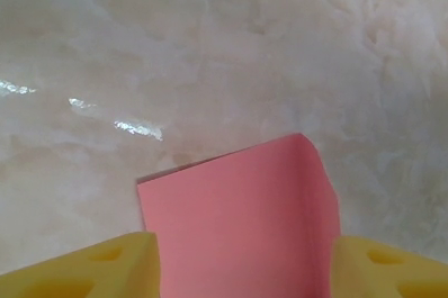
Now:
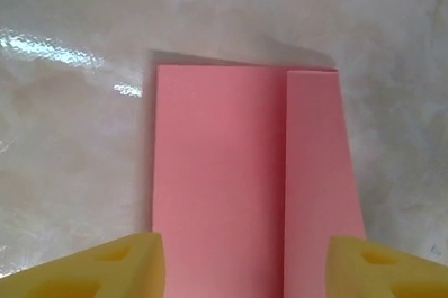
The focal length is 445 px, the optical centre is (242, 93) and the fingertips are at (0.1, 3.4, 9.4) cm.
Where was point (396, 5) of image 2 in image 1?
[343, 66]
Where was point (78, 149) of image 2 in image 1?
[50, 213]
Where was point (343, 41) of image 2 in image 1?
[293, 102]
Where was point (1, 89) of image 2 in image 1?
out of view
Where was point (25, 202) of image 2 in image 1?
[2, 264]
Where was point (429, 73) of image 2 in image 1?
[381, 125]
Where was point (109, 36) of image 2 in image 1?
[76, 115]
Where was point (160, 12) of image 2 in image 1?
[121, 92]
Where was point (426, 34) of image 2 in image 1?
[374, 90]
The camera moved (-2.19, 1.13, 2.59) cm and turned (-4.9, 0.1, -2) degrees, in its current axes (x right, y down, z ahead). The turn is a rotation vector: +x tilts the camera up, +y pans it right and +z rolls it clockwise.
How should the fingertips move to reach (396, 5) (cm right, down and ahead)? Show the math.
In image 1: (343, 66)
Lens distortion: small
Corrected for the turn = (343, 66) rotated by (4.9, -0.1, 2) degrees = (345, 31)
Shift in x = 345 - 396 = -51 px
Pixels from centre = 345 - 242 = 103 px
Depth = (focal length · move right - pixels from centre · move ahead) / shift = (445 · (-2.19) - 103 · 2.59) / (-51) = (-974.55 - 266.77) / (-51) = -1241.32 / (-51) = 24.3 cm
Right of the camera = (x - centre x) · depth / focal length = (396 - 242) · 24.3 / 445 = 8.4 cm
Down from the camera = (y - centre y) · depth / focal length = (5 - 93) · 24.3 / 445 = -4.8 cm
From the fingertips = (right, down, depth) - fingertips = (8.4, -4.8, 24.3) - (0.1, 3.4, 9.4) = (8.3, -8.2, 14.9) cm
Between the fingers? no
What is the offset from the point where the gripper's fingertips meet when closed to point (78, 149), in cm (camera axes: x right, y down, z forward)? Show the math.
In image 1: (50, 213)
Lens distortion: small
Corrected for the turn = (50, 213) rotated by (4.9, -0.1, 2) degrees = (49, 166)
Shift in x = 49 - 78 = -29 px
Pixels from centre = 49 - 242 = -193 px
Depth = (focal length · move right - pixels from centre · move ahead) / shift = (445 · (-2.19) - (-193) · 2.59) / (-29) = (-974.55 - (-499.87)) / (-29) = -474.68 / (-29) = 16.4 cm
Right of the camera = (x - centre x) · depth / focal length = (78 - 242) · 16.4 / 445 = -6.0 cm
Down from the camera = (y - centre y) · depth / focal length = (149 - 93) · 16.4 / 445 = 2.1 cm
From the fingertips = (right, down, depth) - fingertips = (-6.0, 2.1, 16.4) - (0.1, 3.4, 9.4) = (-6.1, -1.3, 7.0) cm
Between the fingers? no
